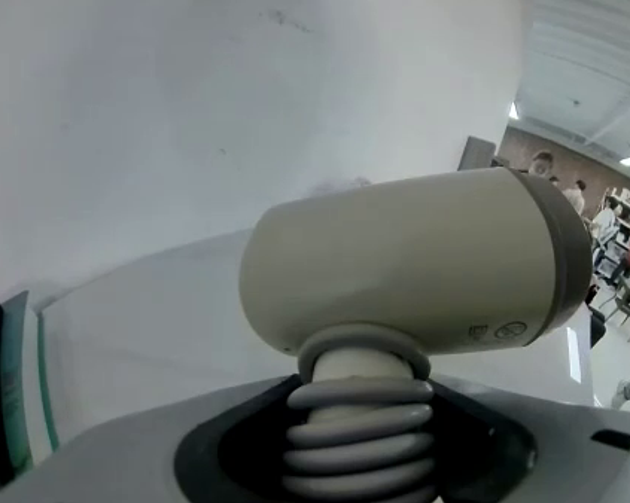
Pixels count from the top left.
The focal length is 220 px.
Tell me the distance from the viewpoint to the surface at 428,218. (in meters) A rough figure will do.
~0.07 m
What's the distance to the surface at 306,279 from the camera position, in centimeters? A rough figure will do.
~9 cm
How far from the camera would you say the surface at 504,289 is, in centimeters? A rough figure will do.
~6 cm
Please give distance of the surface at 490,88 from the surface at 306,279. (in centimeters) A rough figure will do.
~139 cm
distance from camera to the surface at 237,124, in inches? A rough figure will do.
~11 in
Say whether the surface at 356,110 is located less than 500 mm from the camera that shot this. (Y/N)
Y
